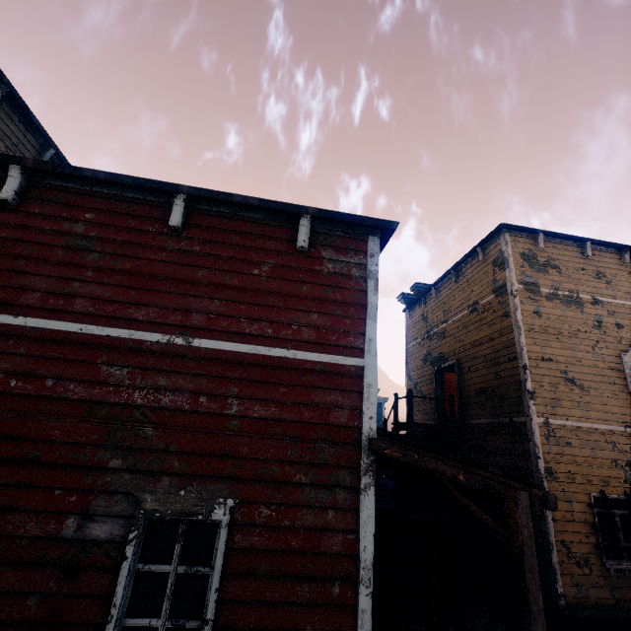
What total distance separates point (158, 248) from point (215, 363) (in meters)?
1.79

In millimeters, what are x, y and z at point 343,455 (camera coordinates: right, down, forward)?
(331, 1654, 3715)

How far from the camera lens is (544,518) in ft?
25.1

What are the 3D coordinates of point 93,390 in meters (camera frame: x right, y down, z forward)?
(-2.52, 0.85, 3.57)

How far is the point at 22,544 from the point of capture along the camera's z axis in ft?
9.96

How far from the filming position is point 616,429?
8.70 meters

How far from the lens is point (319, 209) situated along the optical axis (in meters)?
4.57

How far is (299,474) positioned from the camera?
3586mm

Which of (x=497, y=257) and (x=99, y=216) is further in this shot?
(x=497, y=257)

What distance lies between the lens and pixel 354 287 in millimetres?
4496

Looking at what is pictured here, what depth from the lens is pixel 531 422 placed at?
8.39 m

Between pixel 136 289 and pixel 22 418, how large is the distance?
1.80 m

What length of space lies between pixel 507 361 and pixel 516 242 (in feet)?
13.3

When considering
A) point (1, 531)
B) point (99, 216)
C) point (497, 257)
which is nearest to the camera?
point (1, 531)

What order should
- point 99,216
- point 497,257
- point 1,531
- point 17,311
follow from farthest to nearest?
point 497,257, point 99,216, point 17,311, point 1,531

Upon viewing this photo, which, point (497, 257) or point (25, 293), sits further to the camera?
point (497, 257)

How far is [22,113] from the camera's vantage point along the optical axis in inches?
318

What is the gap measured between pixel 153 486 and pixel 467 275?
12303 millimetres

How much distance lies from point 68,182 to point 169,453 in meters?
3.92

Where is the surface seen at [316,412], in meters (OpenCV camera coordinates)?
(0.02, 1.18, 3.85)

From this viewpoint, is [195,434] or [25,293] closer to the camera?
[195,434]

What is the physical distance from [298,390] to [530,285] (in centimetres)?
947

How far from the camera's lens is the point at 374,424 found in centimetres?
388
